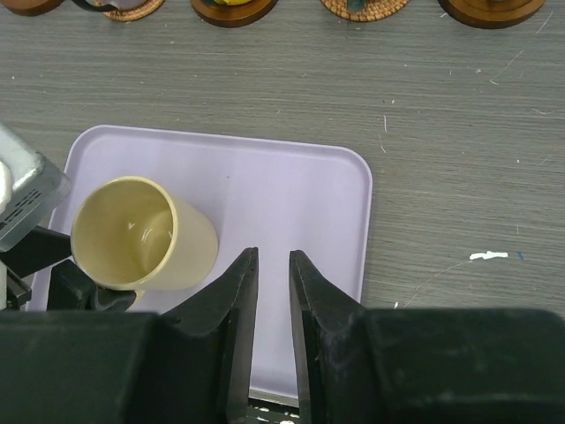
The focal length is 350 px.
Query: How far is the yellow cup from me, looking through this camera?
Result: 12.6 inches
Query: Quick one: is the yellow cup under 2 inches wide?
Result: nope
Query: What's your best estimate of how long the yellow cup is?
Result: 4.5 inches
